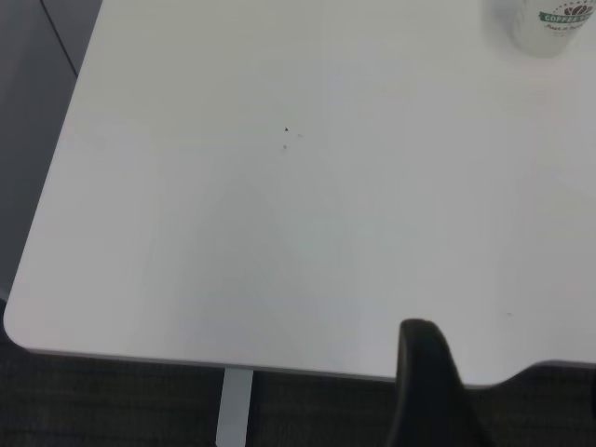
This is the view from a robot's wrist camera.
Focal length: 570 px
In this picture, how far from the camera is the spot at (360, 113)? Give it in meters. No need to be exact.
0.57 meters

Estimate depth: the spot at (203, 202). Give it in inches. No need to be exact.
21 inches

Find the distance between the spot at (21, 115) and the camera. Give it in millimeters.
980 millimeters

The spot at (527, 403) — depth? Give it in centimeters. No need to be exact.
125 centimeters

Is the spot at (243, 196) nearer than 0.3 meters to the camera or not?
no

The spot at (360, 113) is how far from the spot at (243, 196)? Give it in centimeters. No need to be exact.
15 centimeters

